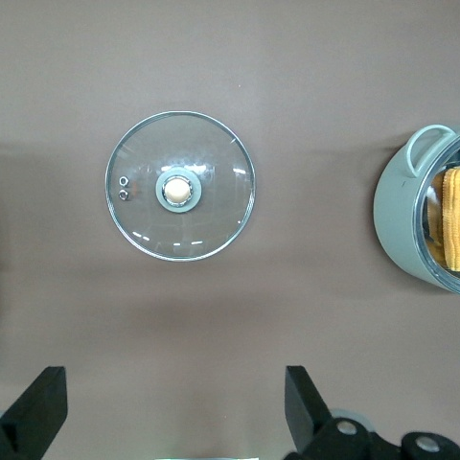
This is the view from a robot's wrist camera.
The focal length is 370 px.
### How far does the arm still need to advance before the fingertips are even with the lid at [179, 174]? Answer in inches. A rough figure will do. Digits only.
16

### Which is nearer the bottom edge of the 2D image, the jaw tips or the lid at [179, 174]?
the jaw tips

